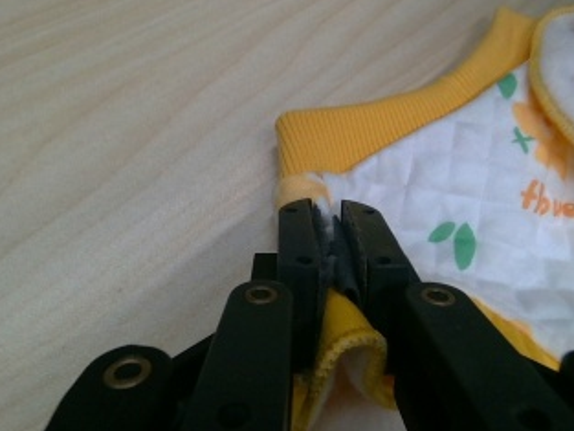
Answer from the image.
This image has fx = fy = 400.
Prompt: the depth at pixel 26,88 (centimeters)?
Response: 12.9 cm.

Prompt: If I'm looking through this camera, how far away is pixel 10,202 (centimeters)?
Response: 11.6 cm.

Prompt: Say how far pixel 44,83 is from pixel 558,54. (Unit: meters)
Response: 0.166 m.

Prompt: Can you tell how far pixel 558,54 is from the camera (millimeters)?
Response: 124 mm.

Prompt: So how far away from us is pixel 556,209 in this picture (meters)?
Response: 0.097 m.

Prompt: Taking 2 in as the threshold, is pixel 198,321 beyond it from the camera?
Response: Yes.

